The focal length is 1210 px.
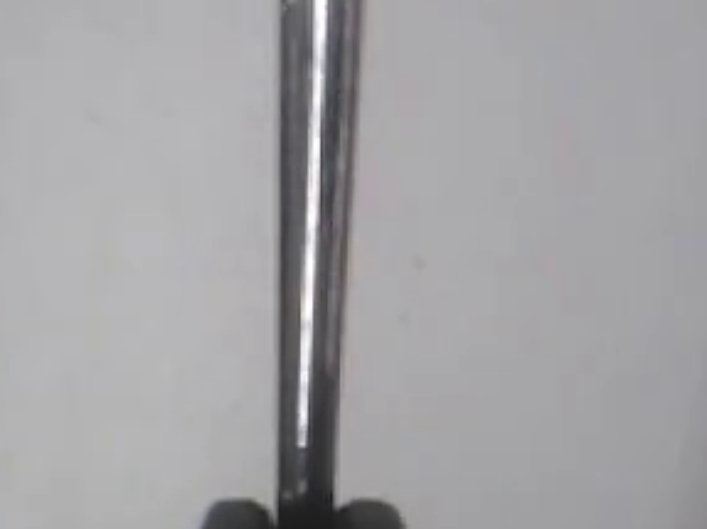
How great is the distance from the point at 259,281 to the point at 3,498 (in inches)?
2.55

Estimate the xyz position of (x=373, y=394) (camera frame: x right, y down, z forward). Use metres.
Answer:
(0.003, 0.022, 0.207)

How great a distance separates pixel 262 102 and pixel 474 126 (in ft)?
0.125

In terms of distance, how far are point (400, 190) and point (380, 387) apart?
34 millimetres

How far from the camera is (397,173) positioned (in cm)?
21.0

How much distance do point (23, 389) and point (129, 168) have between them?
4.6 centimetres

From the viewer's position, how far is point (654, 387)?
0.196 metres

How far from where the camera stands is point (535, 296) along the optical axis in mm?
202

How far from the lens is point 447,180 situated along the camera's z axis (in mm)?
208

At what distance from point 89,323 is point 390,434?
60mm

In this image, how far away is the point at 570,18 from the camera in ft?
0.674

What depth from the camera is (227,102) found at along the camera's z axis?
21.9 centimetres

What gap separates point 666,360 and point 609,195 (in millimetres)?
28

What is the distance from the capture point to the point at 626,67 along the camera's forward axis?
0.202 metres

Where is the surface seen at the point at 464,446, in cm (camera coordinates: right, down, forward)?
(1.9, 3.1, 20.3)

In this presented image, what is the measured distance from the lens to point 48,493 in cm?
22.1

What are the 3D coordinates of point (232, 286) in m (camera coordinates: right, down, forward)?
(-0.022, 0.004, 0.215)

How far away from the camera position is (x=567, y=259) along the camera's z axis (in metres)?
0.202
